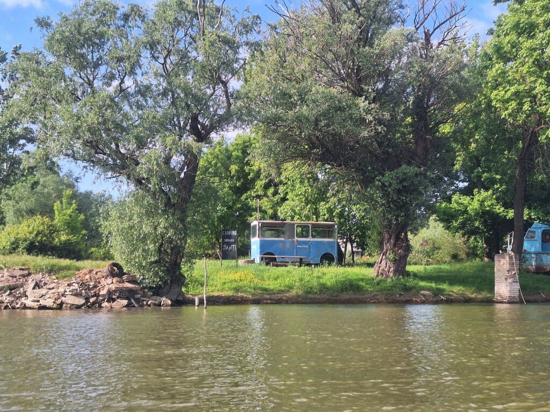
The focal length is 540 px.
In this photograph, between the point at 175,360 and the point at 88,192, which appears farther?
the point at 88,192

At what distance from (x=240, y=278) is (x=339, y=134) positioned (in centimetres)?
853

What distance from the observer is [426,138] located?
2719 cm

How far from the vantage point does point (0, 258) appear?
27.0 m

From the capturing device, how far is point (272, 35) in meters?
26.8

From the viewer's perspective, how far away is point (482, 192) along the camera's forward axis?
33.3 m

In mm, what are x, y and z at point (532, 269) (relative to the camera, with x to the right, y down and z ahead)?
(15177, 3727, 31891)

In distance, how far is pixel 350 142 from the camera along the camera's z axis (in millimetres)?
25375

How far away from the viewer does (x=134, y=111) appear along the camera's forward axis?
21578 mm

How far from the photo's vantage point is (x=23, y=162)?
21438 millimetres

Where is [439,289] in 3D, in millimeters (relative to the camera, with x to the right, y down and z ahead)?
(8083, 4127, 26516)

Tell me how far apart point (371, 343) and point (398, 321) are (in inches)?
184

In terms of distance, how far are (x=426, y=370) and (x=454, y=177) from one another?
1061 inches

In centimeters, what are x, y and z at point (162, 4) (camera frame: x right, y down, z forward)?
(-465, -836, 2231)

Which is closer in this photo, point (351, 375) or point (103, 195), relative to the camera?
point (351, 375)

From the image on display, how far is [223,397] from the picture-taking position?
8648mm

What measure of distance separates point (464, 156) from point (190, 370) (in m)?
24.1

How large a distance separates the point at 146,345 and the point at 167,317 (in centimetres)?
572

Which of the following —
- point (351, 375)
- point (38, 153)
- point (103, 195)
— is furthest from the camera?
point (103, 195)

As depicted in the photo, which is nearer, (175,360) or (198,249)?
(175,360)

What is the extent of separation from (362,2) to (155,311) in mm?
17363

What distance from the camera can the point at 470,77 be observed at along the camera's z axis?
26797 mm

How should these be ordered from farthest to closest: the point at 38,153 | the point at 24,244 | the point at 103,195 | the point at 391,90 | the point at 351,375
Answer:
the point at 103,195 → the point at 24,244 → the point at 391,90 → the point at 38,153 → the point at 351,375
